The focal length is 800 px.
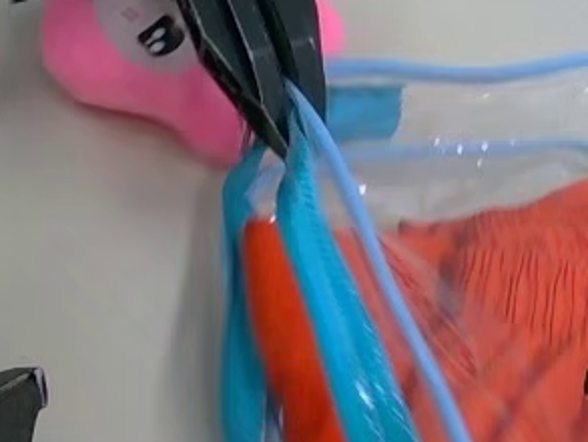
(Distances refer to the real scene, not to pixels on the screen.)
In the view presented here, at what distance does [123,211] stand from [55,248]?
0.025m

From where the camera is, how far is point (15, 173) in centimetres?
25.9

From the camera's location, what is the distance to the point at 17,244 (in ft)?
0.794

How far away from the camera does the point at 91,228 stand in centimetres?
25.0

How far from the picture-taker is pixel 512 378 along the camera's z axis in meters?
0.230

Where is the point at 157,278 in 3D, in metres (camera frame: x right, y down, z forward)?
(-0.042, 0.018, 0.242)

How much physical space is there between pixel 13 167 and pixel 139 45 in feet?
0.187

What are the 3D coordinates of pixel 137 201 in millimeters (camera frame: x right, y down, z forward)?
(-51, -6, 259)

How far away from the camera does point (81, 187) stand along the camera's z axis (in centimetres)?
25.9

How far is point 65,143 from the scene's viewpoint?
0.270m

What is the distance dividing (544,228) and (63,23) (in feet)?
0.572

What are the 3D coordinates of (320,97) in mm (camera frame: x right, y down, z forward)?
(7, -35, 233)

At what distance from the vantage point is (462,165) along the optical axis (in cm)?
30.0

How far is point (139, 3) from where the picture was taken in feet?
0.841

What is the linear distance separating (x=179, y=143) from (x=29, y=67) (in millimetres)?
63

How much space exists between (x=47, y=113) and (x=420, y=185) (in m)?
0.133

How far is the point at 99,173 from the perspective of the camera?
0.867 ft
